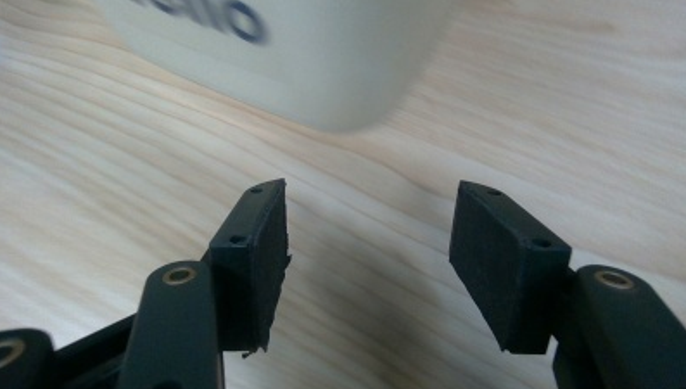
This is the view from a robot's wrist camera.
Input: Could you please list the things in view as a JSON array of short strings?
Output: ["black gripper fingers", "pale container with dark lettering", "wood-grain surface"]
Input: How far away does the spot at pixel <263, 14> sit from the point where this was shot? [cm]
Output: About 10.4 centimetres.
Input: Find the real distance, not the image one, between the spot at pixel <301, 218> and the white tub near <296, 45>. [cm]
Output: About 5.7 centimetres.
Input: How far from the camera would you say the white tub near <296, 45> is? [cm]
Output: About 10.9 centimetres.
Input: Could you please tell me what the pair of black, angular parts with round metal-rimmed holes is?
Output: The gripper's two fingers
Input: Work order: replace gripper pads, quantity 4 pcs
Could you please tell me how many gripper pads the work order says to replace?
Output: The work order says to replace 4 pcs.
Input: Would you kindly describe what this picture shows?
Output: Two open black gripper fingers are above a light wood-grain surface, with a pale, rounded container bearing dark lettering partly visible at the top.
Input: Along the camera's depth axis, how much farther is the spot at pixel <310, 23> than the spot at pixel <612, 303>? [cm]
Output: About 4.0 centimetres.
